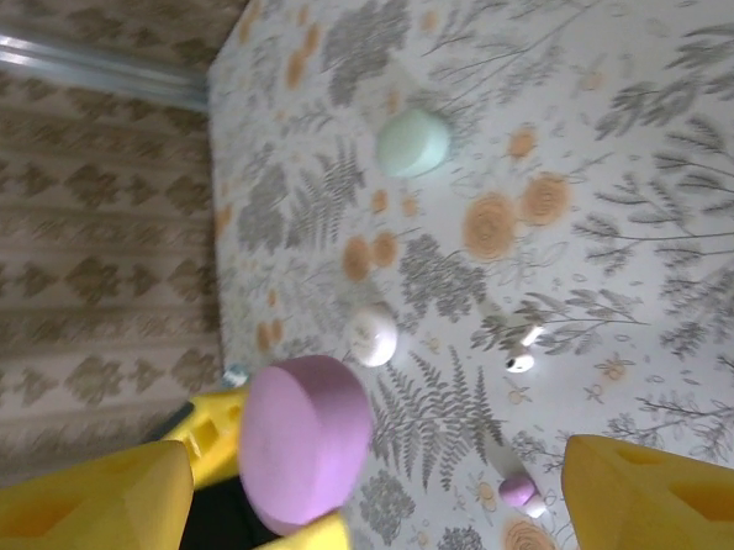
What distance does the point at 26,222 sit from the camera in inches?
25.93

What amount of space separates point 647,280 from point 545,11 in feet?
0.527

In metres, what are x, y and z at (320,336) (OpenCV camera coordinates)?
(-0.046, 0.060, 0.471)

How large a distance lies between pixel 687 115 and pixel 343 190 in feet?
0.923

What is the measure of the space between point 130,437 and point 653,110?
726mm

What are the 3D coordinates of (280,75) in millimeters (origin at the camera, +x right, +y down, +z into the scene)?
(-99, -227, 549)

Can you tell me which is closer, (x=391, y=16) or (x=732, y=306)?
(x=732, y=306)

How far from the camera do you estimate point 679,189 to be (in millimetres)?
213

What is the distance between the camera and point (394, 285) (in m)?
0.379

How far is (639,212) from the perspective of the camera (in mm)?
227

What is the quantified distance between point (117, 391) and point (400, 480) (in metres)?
0.494

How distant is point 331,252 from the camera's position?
0.455 metres

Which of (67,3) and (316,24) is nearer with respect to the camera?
(316,24)

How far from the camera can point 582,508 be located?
86 millimetres

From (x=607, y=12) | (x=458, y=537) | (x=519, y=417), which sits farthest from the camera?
(x=458, y=537)

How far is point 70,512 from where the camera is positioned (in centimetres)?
6.9

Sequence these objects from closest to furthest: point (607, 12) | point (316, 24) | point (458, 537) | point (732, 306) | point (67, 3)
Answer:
1. point (732, 306)
2. point (607, 12)
3. point (458, 537)
4. point (316, 24)
5. point (67, 3)

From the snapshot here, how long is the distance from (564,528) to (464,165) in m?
0.223

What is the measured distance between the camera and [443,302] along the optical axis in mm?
333

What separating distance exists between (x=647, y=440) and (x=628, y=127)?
0.150m

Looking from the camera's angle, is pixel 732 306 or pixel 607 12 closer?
pixel 732 306

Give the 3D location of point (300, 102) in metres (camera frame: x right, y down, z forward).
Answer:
(-0.070, -0.181, 0.509)

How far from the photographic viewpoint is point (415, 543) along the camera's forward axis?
0.355 m
